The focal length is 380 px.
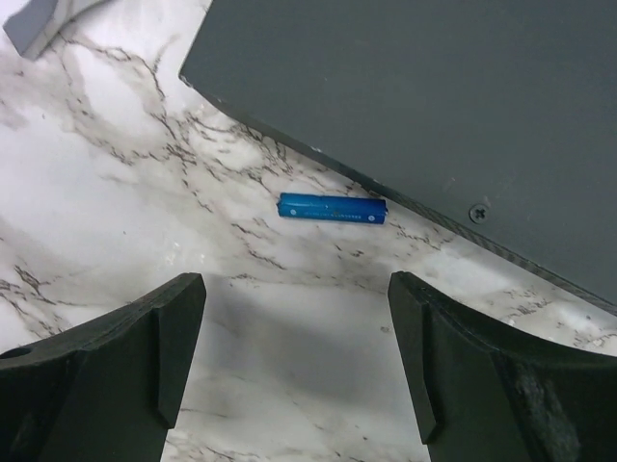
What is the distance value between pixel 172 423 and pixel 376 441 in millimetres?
94

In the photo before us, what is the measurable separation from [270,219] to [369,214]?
4.2 centimetres

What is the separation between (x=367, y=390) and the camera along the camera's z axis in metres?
0.164

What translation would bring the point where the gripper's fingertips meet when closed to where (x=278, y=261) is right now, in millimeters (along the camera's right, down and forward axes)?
(-8, -8, 13)

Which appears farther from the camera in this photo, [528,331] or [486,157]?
[528,331]

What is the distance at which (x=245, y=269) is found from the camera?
16.4 centimetres

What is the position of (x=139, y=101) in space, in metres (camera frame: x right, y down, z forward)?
(-0.074, -0.056, 0.161)

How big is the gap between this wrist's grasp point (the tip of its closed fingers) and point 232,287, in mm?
32

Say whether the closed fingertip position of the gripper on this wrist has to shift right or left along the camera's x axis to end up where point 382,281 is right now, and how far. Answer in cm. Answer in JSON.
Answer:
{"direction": "right", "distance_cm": 3.6}

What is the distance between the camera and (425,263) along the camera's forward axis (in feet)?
0.518

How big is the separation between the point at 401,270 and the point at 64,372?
124 millimetres

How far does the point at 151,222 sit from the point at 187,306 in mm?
54

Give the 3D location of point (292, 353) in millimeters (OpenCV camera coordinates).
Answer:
(-8, 53, 165)

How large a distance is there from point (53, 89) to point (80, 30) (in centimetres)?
2.8

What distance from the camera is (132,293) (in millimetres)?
168

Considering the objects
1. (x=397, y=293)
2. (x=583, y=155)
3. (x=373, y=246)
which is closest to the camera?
(x=583, y=155)

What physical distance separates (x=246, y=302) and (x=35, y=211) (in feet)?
0.342

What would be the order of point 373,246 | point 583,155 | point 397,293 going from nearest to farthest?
point 583,155 < point 397,293 < point 373,246

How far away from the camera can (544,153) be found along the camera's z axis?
0.110m

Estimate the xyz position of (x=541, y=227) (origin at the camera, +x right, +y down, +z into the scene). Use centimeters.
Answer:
(6.8, -0.2, 11.1)

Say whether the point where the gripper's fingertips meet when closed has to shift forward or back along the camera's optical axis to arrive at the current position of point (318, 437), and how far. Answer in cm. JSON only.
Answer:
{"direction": "forward", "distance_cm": 1.9}

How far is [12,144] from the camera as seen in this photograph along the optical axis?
0.167 m

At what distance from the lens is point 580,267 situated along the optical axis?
0.112m

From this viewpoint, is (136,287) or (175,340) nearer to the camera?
(175,340)

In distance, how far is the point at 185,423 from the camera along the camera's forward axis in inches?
6.76

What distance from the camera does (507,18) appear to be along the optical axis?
107 millimetres

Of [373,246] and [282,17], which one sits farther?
[373,246]
